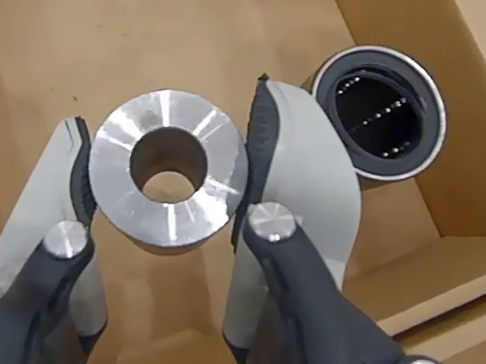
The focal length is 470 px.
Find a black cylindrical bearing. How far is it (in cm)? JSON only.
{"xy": [383, 105], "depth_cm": 17.5}
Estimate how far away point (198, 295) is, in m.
0.209
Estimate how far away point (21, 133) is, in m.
0.220
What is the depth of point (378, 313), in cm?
15.8
